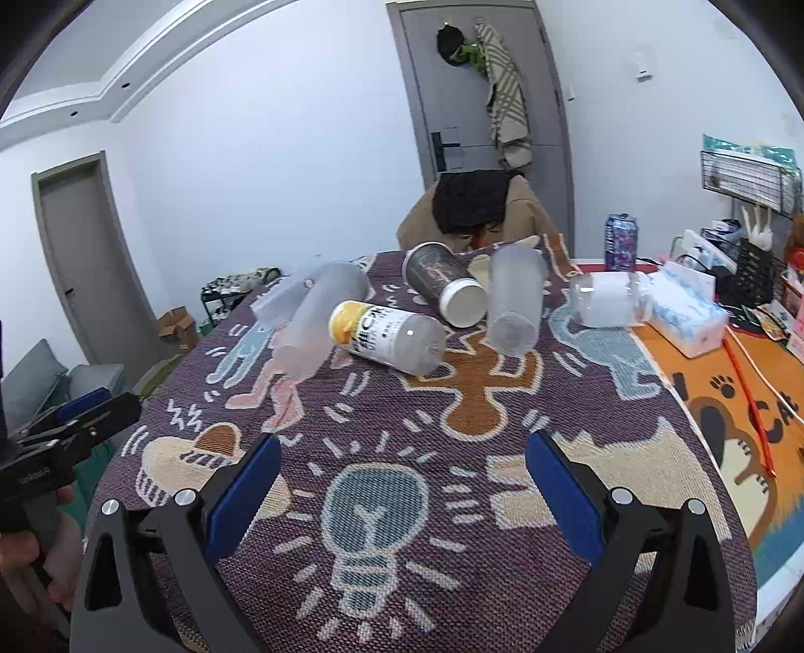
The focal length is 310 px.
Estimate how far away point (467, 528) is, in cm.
17.8
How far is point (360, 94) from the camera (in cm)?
131.9
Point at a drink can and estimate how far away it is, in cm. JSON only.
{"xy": [619, 241], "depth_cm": 40.9}
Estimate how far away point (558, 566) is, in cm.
13.7
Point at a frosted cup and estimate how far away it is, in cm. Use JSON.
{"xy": [514, 297], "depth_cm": 32.5}
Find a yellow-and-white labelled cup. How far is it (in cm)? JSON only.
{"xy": [387, 337], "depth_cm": 30.7}
